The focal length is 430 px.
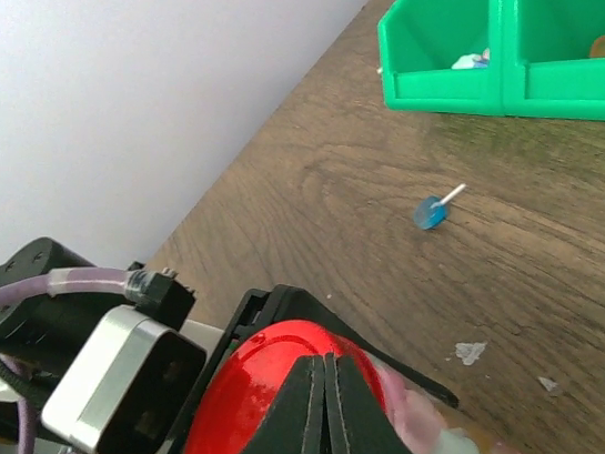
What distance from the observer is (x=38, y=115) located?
0.590 meters

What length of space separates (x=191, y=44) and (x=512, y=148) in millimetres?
506

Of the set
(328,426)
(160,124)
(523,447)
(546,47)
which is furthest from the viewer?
(160,124)

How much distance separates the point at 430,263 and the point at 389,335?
0.170 feet

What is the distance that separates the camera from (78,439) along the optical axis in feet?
0.421

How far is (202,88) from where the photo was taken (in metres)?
0.651

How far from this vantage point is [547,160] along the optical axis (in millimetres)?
249

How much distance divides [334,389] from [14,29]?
25.87 inches

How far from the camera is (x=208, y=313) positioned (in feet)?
1.450

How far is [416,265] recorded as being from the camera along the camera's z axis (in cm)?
27.7

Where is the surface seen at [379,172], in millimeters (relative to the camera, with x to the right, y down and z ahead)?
(65, -46, 365)

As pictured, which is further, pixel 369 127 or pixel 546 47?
pixel 369 127

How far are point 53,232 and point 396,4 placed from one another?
0.577m

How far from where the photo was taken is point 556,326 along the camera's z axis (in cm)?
19.5

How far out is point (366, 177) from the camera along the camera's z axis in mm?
374

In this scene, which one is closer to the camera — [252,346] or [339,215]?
[252,346]

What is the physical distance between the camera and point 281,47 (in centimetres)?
67.0

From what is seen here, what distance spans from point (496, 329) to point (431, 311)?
0.042 metres

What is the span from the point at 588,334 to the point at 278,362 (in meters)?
0.144

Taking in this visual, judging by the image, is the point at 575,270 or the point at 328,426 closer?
the point at 328,426

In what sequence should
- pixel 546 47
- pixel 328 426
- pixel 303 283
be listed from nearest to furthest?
1. pixel 328 426
2. pixel 546 47
3. pixel 303 283

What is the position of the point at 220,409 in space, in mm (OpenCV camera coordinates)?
(-25, 55, 131)

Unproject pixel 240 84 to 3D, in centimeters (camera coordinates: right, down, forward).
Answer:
(-9.5, -21.9, 66.8)
